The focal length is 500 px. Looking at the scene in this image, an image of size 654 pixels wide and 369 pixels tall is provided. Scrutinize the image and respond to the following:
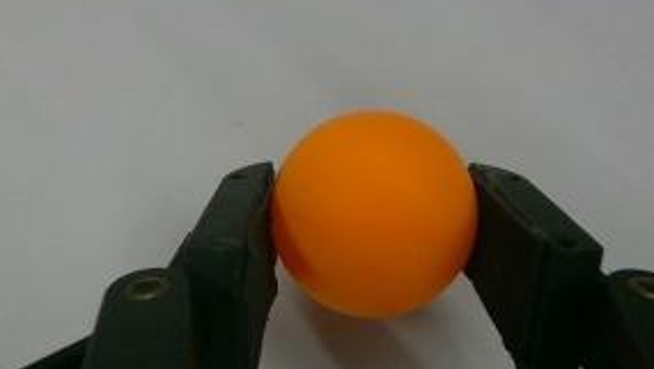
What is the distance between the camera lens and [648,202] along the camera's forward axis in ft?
0.448

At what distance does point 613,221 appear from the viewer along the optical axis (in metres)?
0.134

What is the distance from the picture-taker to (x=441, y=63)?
15.0 centimetres

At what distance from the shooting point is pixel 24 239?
0.410 ft

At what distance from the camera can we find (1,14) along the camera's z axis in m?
0.149

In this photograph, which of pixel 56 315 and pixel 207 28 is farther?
pixel 207 28

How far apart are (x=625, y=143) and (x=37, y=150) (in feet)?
0.540

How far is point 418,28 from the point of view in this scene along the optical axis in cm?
15.4

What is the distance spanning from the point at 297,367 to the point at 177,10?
0.361 feet

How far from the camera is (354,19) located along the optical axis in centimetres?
15.4

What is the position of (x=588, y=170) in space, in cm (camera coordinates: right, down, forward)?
(7.4, -0.4, 13.9)

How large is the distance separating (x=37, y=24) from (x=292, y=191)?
0.386ft

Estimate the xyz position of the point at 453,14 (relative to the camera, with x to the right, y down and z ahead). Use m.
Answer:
(0.040, -0.054, 0.157)

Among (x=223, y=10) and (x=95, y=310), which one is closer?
(x=95, y=310)

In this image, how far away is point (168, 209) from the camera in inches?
5.10

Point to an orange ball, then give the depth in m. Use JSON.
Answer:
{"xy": [372, 212], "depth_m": 0.070}

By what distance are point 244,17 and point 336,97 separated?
0.130 feet
